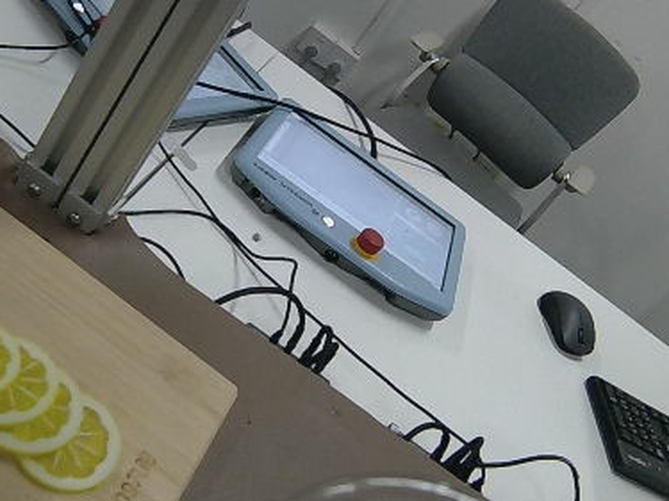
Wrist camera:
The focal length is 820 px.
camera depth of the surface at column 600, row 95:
7.0 ft
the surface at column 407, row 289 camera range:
3.0 ft
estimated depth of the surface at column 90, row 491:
1.4 ft
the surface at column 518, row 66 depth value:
7.2 ft
